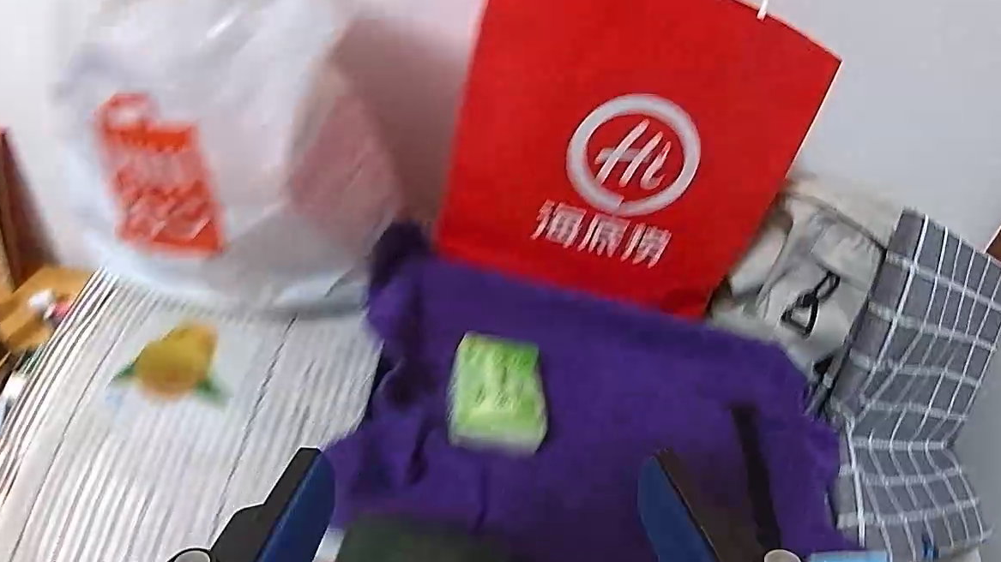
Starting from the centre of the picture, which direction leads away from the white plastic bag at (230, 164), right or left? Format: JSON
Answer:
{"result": "right"}
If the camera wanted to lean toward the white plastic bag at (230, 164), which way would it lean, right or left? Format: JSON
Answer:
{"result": "left"}
